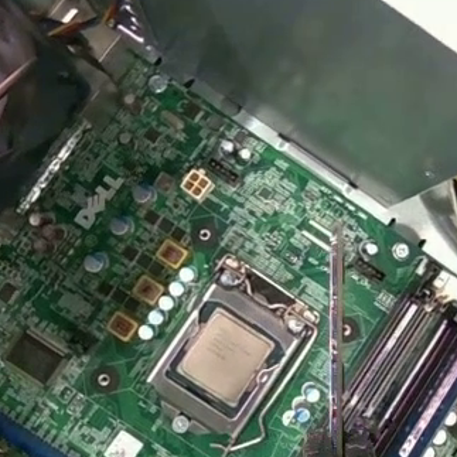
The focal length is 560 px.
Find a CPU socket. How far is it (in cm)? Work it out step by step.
Location: (225, 361)
Edge pixels: (191, 419), (277, 285)
Apparent span = sqrt((277 - 191)**2 + (419 - 285)**2) = 159 px
Real span ~ 6.7 cm
Depth = focal length * real span / apparent span = 560 * 6.7 / 159 = 23.6 cm
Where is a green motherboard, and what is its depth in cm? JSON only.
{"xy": [169, 203], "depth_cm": 24.7}
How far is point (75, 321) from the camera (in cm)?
24.0
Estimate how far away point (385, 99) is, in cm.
15.8
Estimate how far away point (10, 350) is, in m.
0.234
